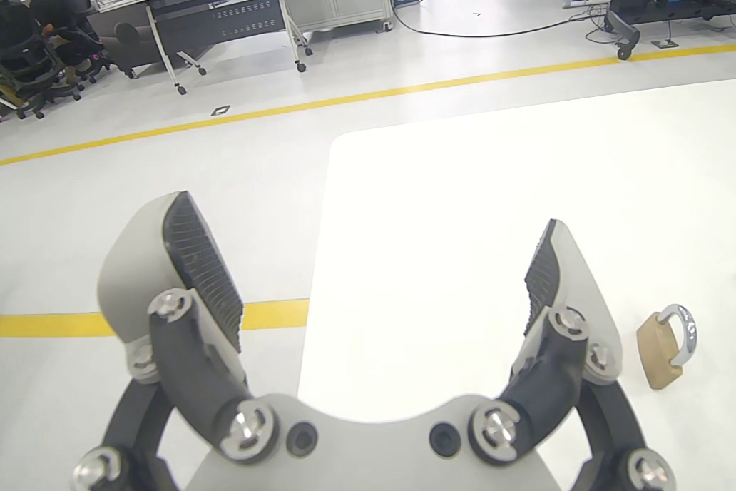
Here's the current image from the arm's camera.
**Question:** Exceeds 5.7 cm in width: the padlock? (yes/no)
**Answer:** No

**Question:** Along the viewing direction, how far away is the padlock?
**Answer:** 23.5 cm

